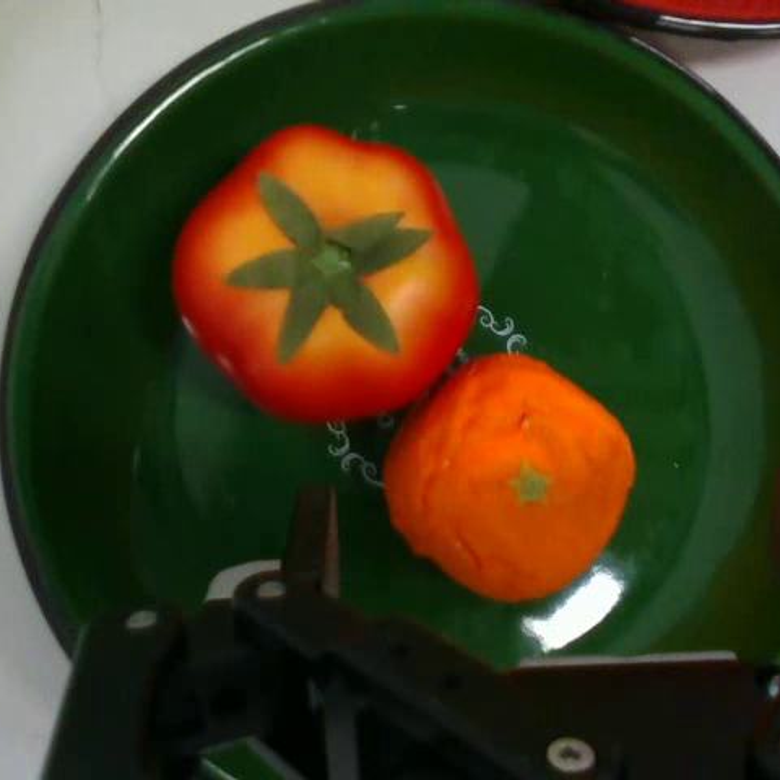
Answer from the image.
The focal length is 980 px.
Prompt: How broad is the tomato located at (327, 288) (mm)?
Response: ~69 mm.

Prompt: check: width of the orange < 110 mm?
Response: Yes.

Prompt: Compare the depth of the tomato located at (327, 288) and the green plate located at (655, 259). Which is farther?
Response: The green plate.

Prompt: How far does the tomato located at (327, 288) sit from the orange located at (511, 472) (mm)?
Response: ~60 mm.

